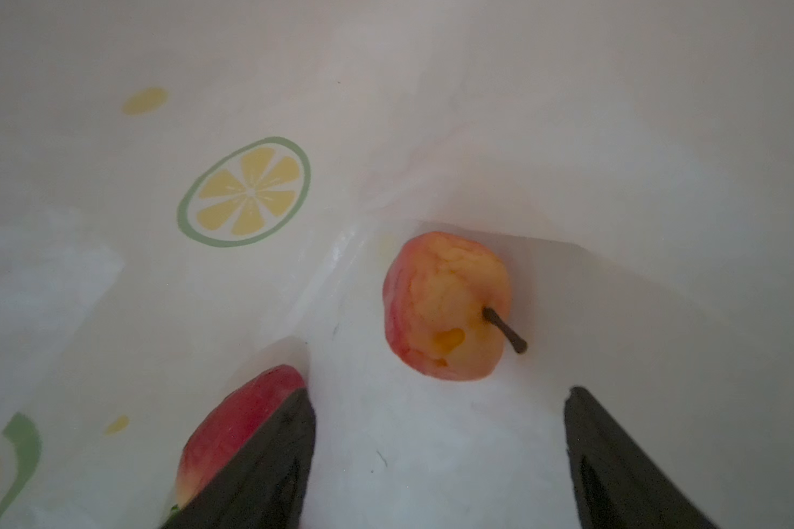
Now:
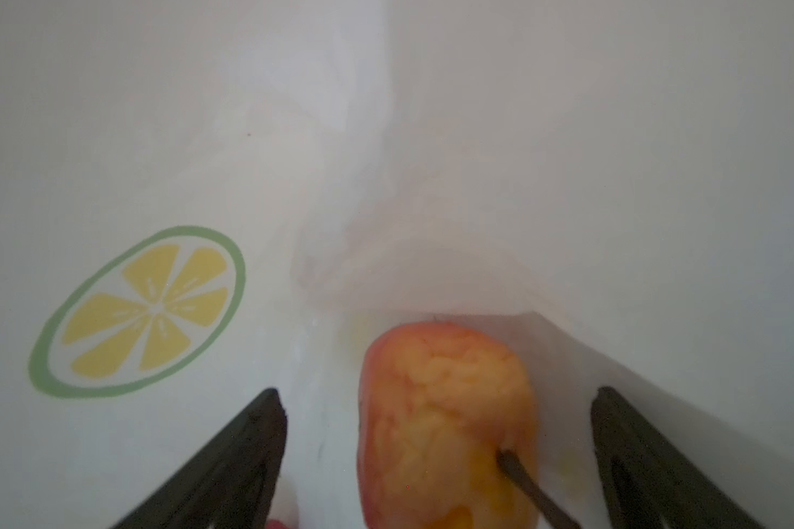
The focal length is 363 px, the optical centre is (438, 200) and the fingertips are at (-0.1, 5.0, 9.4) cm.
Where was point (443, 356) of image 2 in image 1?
[460, 248]
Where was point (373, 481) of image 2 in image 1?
[406, 308]
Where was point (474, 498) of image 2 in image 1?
[467, 327]
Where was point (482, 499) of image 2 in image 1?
[471, 329]
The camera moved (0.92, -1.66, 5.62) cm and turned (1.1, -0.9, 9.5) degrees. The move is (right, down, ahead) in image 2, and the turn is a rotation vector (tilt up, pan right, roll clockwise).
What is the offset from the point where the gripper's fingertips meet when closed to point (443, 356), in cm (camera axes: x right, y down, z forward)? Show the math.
Same point in image 1: (460, 248)
Lens distortion: small
Without the rotation = (460, 248) rotated by (-1.1, 0.9, -9.5) degrees = (474, 250)
Shift in y = 250 - 356 = -106 px
Pixels from centre = 250 - 200 = 50 px
Depth = (focal length × move down - pixels from centre × move ahead) / shift = (363 × (-1.66) - 50 × 5.62) / (-106) = (-602.58 - 281) / (-106) = -883.58 / (-106) = 8.3 cm
Right of the camera ≈ 0.1 cm
Down from the camera ≈ 3.4 cm
Offset = (right, down, depth) - fingertips = (0.1, 3.4, 8.3) - (-0.1, 5.0, 9.4) = (0.2, -1.6, -1.1) cm
Between the fingers? no
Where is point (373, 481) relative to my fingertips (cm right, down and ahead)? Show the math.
Same point in image 1: (406, 308)
Lens distortion: small
Without the rotation = (406, 308) rotated by (-1.1, 0.9, -9.5) degrees = (430, 319)
Shift in y = 319 - 481 = -162 px
Pixels from centre = 319 - 200 = 119 px
Depth = (focal length × move down - pixels from centre × move ahead) / shift = (363 × (-1.66) - 119 × 5.62) / (-162) = (-602.58 - 668.78) / (-162) = -1271.36 / (-162) = 7.8 cm
Right of the camera ≈ -1.4 cm
Down from the camera ≈ 5.7 cm
Offset = (right, down, depth) - fingertips = (-1.4, 5.7, 7.8) - (-0.1, 5.0, 9.4) = (-1.3, 0.7, -1.6) cm
Between the fingers? yes
